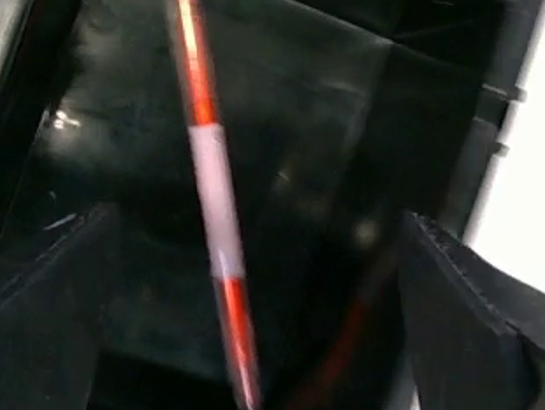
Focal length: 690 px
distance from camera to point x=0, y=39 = 13.6 cm
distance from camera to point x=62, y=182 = 21.4 cm
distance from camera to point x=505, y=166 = 25.0 cm
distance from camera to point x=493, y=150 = 16.4 cm
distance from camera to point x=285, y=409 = 22.1 cm
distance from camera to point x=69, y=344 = 12.4 cm
